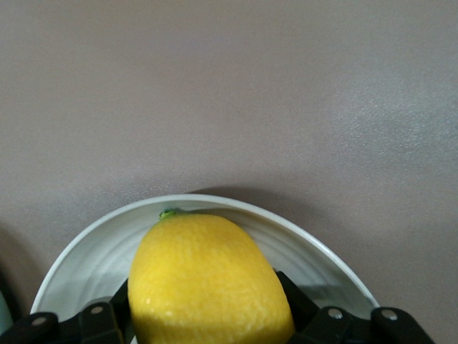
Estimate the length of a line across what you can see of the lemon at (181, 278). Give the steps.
Real size ≈ 6.2 cm
Opposite edges: (129, 278), (277, 278)
Size in the image = 277 − 129 = 148 px
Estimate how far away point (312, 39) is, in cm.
14.5
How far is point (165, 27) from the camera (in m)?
0.163
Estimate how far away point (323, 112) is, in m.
0.144
